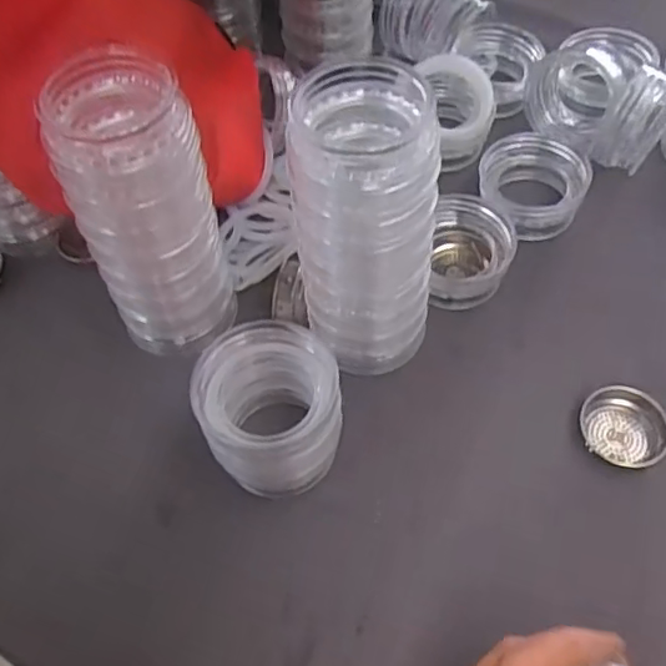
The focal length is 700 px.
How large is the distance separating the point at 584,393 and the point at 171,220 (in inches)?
9.36

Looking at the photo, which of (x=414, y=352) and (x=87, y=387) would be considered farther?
(x=87, y=387)

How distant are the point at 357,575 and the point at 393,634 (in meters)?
0.032

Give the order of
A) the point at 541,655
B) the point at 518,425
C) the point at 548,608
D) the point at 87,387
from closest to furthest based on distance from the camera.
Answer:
the point at 541,655, the point at 548,608, the point at 518,425, the point at 87,387

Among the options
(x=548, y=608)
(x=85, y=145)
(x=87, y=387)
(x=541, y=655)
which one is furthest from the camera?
(x=87, y=387)

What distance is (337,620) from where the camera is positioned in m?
0.333

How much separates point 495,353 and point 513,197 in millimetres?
123

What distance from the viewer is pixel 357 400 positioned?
400 mm

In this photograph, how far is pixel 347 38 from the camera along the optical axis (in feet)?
1.701

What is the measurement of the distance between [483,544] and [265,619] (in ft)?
0.371

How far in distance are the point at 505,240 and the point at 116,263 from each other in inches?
9.05

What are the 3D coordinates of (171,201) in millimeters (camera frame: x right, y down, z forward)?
(-78, -64, 341)

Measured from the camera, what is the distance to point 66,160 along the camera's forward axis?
0.997ft

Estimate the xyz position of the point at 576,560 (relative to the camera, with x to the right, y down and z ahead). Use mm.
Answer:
(122, 114, 352)

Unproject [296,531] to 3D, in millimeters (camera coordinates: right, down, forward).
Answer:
(-19, 102, 360)

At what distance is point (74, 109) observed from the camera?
327 millimetres

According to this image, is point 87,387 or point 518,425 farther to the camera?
point 87,387

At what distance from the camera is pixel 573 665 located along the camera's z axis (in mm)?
248

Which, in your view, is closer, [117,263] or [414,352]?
[117,263]

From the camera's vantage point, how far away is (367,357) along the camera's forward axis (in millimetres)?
402

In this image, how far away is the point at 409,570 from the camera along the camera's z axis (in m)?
0.345

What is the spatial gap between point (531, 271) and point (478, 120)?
0.387 ft

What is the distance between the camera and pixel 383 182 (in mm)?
291
